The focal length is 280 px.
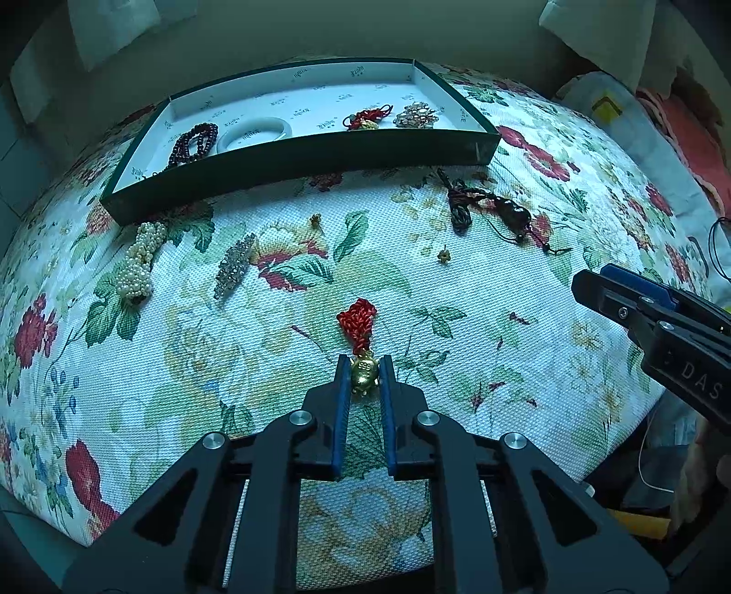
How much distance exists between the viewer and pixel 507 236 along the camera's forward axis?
17.7cm

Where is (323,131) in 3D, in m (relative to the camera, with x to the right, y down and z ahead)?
(-0.038, -0.149, 0.223)

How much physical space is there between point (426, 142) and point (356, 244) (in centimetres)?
9.9

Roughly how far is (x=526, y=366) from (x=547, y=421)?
0.036 meters

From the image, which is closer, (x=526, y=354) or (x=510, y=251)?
(x=526, y=354)

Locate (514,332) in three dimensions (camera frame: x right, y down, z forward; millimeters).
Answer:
(86, 22, 145)

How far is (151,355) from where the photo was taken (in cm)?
12.6

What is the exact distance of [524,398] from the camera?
12.7cm

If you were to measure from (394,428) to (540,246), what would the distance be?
6.81 inches

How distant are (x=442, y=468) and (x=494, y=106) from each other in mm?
418

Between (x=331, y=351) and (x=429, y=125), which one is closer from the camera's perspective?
(x=331, y=351)

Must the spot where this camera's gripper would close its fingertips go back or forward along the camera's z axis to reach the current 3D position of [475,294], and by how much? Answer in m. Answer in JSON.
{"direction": "forward", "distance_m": 0.024}

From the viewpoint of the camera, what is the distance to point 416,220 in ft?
0.583

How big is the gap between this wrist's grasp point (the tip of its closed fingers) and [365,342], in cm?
1.2

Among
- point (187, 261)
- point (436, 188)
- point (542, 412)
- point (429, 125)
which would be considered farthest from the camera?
point (429, 125)

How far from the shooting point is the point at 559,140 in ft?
0.895

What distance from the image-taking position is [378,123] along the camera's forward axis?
234 mm

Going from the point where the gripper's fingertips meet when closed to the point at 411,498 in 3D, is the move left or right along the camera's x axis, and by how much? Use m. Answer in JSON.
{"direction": "right", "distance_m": 0.022}

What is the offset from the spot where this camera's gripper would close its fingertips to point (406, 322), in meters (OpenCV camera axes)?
(0.022, -0.021, 0.014)

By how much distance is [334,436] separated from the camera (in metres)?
0.074

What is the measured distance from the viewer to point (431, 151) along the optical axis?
19.3cm

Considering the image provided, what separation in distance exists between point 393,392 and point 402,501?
0.202 ft

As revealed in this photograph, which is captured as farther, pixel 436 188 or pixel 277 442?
pixel 436 188

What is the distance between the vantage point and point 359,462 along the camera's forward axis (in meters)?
0.112

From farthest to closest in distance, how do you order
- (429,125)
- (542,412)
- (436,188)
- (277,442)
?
(429,125), (436,188), (542,412), (277,442)

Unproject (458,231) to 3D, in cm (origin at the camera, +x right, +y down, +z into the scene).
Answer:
(6.1, -4.2, 17.6)

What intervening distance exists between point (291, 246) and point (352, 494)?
0.457ft
